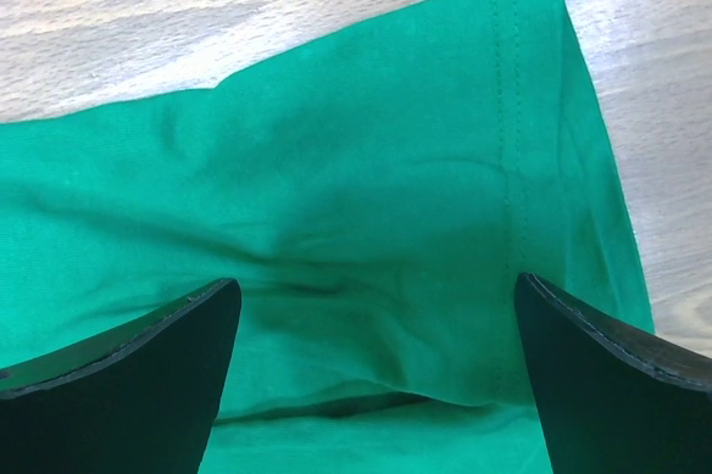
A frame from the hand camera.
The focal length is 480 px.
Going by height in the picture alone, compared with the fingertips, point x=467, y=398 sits lower.
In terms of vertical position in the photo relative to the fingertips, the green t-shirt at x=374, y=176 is further up.
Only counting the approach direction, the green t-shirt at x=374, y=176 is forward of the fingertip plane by 0.04 m.
